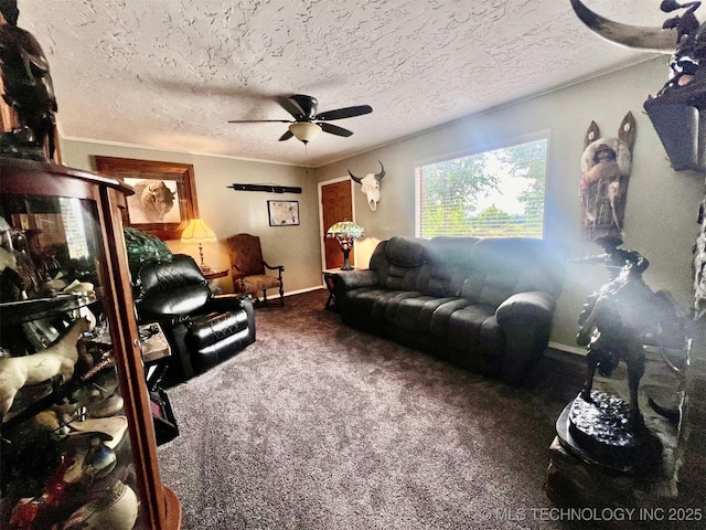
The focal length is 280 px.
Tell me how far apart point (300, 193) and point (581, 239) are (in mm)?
4262

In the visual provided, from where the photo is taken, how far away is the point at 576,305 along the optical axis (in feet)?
8.41

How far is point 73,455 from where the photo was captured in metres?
0.76

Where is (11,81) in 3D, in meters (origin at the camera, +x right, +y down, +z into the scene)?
(-0.87, -0.47, 0.70)

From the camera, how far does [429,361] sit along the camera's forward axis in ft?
8.20

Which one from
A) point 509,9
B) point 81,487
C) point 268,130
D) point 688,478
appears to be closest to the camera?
point 81,487

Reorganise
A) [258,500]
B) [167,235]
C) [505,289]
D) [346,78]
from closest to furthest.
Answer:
[258,500], [346,78], [505,289], [167,235]

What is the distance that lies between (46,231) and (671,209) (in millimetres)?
3440

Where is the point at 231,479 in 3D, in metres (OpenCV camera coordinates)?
(-0.61, 1.07, 1.38)

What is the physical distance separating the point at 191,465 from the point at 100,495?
81cm

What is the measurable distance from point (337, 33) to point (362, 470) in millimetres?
2459

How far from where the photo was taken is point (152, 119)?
2.84 meters

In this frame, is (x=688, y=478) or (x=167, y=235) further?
(x=167, y=235)

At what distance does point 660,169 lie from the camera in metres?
2.05

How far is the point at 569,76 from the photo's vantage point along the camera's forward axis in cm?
229

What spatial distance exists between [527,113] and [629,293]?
7.95 ft

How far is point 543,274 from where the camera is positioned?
8.09 feet

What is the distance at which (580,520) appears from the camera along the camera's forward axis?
3.74 feet

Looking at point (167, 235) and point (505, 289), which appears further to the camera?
point (167, 235)

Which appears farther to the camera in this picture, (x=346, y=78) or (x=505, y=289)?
(x=505, y=289)

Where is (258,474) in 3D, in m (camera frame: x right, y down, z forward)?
(-0.48, 1.07, 1.41)

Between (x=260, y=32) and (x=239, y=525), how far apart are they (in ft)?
8.27

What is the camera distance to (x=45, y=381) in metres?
0.71
